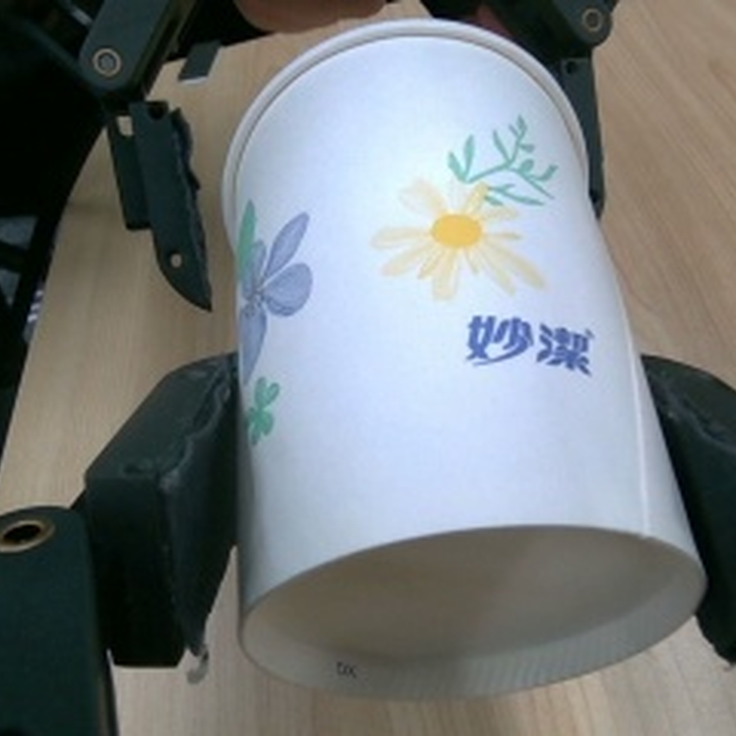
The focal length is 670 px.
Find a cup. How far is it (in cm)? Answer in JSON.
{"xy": [452, 403], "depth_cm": 6.8}
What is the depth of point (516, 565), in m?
0.07
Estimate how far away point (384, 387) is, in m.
0.07
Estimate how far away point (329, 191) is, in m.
0.09
